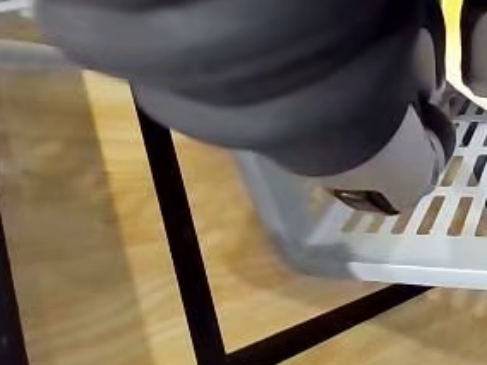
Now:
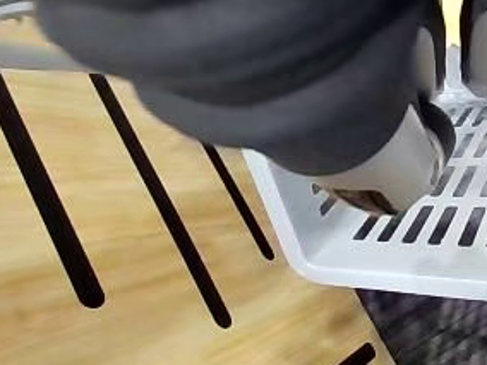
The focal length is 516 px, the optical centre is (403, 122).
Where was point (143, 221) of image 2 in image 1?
hidden
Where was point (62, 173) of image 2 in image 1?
hidden
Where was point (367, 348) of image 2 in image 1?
hidden
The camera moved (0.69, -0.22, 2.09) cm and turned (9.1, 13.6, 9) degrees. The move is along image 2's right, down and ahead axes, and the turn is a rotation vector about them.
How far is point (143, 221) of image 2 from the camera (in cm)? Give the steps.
Match in image 1: hidden, so can't triangulate
Depth by eye ≈ 48.9 cm
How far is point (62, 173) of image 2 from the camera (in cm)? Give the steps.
Match in image 1: hidden, so can't triangulate
Depth by eye ≈ 44.1 cm
